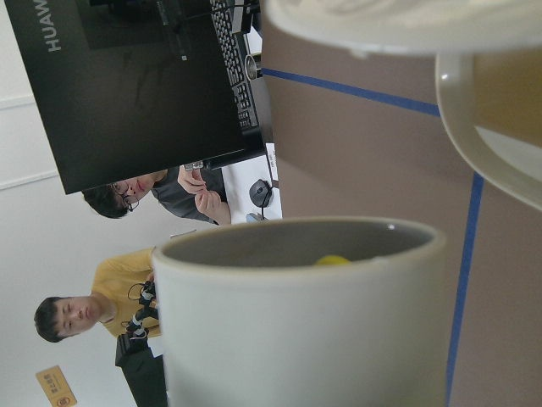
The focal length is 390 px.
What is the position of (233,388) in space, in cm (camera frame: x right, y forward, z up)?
(-1.0, 10.0, -4.8)

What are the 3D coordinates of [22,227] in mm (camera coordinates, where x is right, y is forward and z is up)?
(-1483, 2321, -151)

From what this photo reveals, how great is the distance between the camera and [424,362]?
0.129 m

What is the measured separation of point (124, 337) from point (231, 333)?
160.4cm

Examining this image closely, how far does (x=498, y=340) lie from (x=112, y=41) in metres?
0.672

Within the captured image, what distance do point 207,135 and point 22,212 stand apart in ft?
6.861

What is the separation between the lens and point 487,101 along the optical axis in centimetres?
17.8

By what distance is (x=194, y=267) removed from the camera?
0.106m

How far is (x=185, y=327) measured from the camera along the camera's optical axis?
0.357 feet

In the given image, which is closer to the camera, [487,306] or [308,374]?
[308,374]

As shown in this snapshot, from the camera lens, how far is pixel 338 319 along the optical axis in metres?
0.098

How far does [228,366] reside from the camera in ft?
0.330

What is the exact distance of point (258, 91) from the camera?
0.773m

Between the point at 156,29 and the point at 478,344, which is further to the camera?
the point at 156,29

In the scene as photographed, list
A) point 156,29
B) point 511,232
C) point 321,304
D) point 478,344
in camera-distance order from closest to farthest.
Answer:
point 321,304
point 511,232
point 478,344
point 156,29

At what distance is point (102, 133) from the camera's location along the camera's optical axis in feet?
2.072

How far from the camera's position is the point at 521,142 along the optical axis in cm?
16.0

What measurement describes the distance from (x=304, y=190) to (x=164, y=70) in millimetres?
316

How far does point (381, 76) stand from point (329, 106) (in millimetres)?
108

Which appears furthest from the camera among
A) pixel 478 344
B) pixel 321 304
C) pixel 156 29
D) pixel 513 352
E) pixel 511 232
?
pixel 156 29

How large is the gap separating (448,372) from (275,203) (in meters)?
0.666

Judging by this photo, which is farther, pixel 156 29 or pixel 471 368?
pixel 156 29

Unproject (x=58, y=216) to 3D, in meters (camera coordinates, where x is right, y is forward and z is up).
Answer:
(-1.307, 2.389, -0.088)
